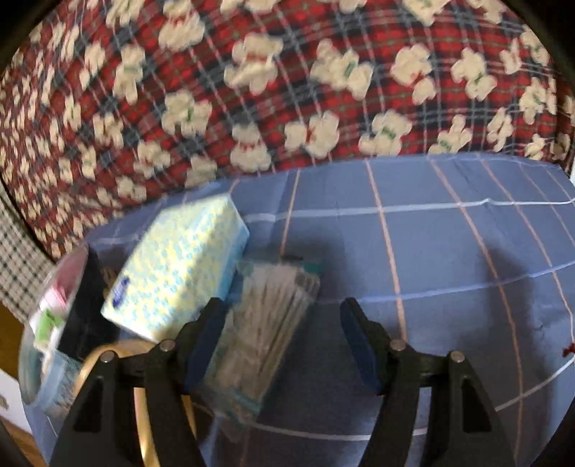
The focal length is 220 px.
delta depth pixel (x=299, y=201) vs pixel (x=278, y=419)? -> 5.3 inches, approximately.
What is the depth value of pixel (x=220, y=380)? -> Approximately 4.1 inches.
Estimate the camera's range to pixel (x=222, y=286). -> I'd estimate 6.6 inches.
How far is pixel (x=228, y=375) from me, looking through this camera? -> Depth: 4.1 inches.
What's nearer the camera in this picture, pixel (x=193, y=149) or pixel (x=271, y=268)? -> Pixel (x=271, y=268), by the look of it.
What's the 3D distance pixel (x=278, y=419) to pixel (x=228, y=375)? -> Around 1.7 inches.
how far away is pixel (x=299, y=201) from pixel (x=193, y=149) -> approx 6.9 inches
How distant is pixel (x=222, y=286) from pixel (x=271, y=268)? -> ~1.9 inches
